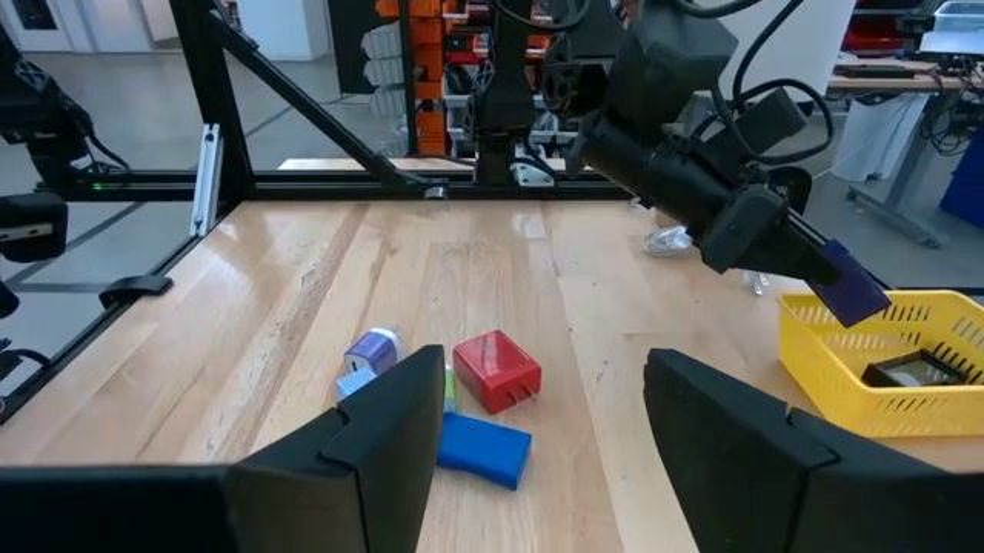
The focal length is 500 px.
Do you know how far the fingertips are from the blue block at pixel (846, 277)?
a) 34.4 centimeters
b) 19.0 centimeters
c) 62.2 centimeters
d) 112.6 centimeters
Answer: a
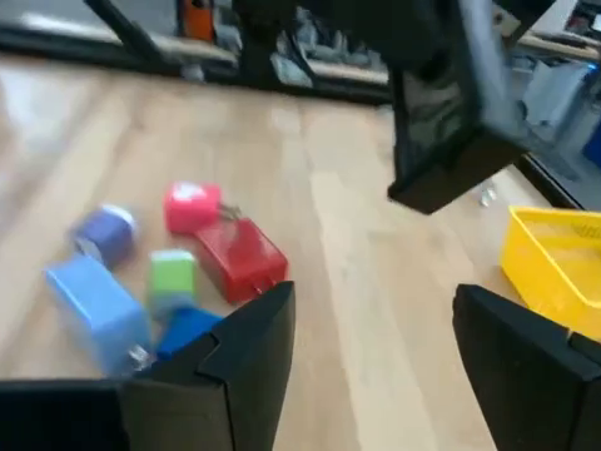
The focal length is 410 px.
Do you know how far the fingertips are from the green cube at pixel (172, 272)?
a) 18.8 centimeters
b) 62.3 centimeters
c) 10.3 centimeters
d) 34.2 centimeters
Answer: a
